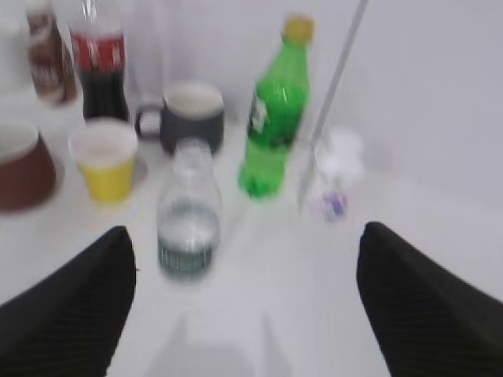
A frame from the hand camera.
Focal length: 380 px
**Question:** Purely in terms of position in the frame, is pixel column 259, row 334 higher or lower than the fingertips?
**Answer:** lower

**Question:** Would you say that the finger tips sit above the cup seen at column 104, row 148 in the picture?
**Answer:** no

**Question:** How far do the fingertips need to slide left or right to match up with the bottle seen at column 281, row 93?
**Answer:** 38mm to the right

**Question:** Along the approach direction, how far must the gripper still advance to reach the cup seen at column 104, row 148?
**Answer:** 320mm

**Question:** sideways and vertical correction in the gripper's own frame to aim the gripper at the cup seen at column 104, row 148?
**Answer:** 160mm to the left; 84mm down

